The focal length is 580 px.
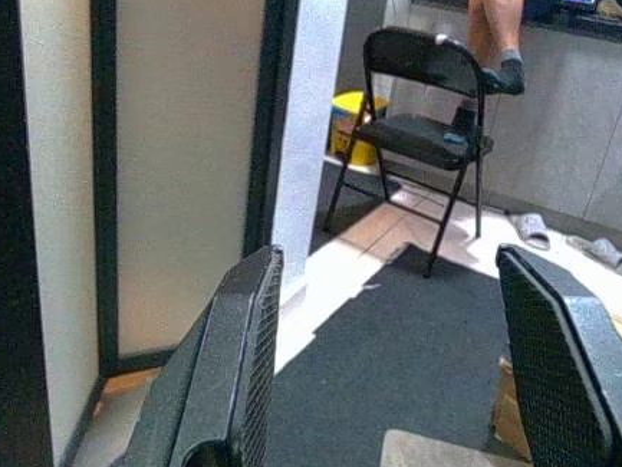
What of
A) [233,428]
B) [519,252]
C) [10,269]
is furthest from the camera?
[10,269]

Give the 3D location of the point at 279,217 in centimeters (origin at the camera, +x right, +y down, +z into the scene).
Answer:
(-7.0, -3.7, 129.8)

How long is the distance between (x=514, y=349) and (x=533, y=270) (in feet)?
0.055

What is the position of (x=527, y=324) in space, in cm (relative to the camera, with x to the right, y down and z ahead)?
(3.4, 1.4, 9.3)

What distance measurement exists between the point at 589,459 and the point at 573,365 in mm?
11

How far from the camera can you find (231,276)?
3.68 inches

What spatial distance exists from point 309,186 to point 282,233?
132 millimetres

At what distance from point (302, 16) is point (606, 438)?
44.23 inches

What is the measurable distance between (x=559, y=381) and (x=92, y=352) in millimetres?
1164

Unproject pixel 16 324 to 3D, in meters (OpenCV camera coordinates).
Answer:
(-0.245, 0.075, 0.502)

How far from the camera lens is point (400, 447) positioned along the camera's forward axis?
1212 millimetres

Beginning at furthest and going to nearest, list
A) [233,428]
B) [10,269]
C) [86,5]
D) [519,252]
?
[86,5] → [10,269] → [519,252] → [233,428]

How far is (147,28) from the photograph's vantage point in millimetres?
951

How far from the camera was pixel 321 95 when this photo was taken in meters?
1.270

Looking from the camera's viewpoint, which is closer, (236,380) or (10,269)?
(236,380)

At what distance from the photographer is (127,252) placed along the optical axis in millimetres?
1127

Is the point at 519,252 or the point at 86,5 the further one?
the point at 86,5

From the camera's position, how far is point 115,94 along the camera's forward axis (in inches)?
38.41

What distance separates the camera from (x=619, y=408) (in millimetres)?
70

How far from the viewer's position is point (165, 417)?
0.232 feet

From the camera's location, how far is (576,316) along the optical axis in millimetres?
81

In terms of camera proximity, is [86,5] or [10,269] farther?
[86,5]
